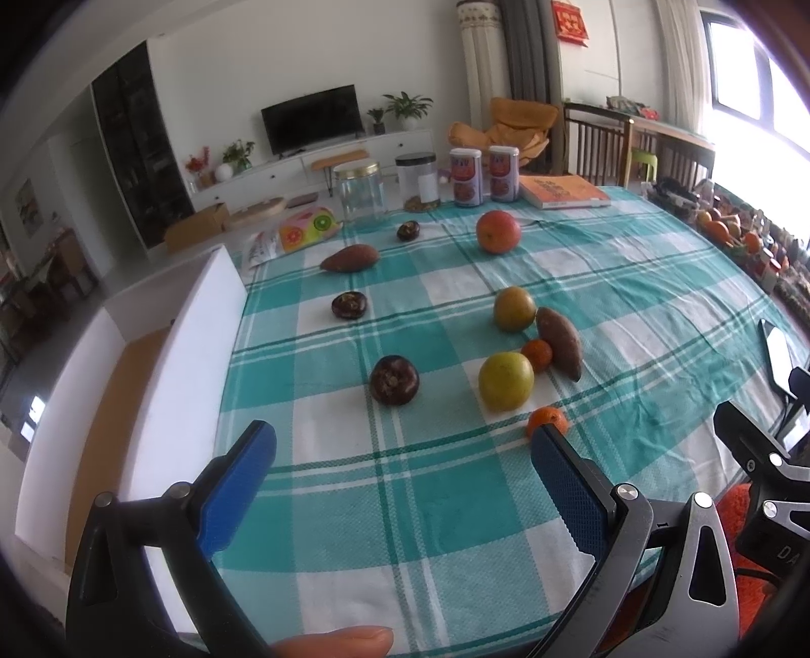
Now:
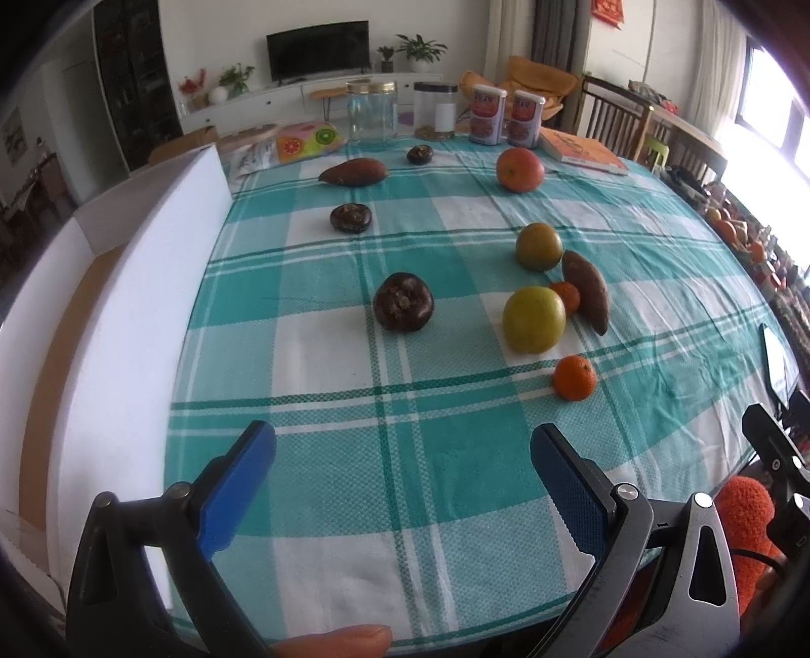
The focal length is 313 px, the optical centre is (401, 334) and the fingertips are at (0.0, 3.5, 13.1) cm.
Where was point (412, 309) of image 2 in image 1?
[400, 386]
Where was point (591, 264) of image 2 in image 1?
[561, 318]
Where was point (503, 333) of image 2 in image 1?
[481, 396]
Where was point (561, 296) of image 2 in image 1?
[528, 357]
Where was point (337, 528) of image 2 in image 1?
[347, 564]
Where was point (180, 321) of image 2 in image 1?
[213, 405]
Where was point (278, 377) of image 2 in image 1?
[297, 449]
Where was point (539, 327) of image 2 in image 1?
[506, 389]
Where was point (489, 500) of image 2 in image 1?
[470, 538]
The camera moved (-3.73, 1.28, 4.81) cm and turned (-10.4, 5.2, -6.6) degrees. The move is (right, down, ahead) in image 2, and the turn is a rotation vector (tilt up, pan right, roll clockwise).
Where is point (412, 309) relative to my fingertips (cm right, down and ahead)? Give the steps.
Match in image 1: (400, 386)
Lens distortion: small
Without the rotation = (400, 386) rotated by (10.4, -5.2, 6.6) degrees = (369, 327)
Shift in x = 369 - 412 = -43 px
Pixels from centre = 369 - 401 = -32 px
Depth = (focal length * move right - pixels from centre * move ahead) / shift = (313 * (-3.73) - (-32) * 4.81) / (-43) = (-1167.49 - (-153.92)) / (-43) = -1013.57 / (-43) = 23.6 cm
Right of the camera = (x - centre x) * depth / focal length = (412 - 401) * 23.6 / 313 = 0.8 cm
Down from the camera = (y - centre y) * depth / focal length = (309 - 334) * 23.6 / 313 = -1.9 cm
From the fingertips = (right, down, depth) - fingertips = (0.8, -1.9, 23.6) - (0.0, 3.5, 13.1) = (0.8, -5.4, 10.5) cm
Between the fingers? no
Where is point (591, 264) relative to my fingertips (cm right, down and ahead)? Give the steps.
Match in image 1: (561, 318)
Lens distortion: too large to triangulate
Depth by eye ≈ 24.8 cm
Right of the camera ≈ 17.8 cm
Down from the camera ≈ -6.5 cm
From the fingertips = (right, down, depth) - fingertips = (17.8, -6.5, 24.8) - (0.0, 3.5, 13.1) = (17.8, -10.0, 11.7) cm
Between the fingers? no
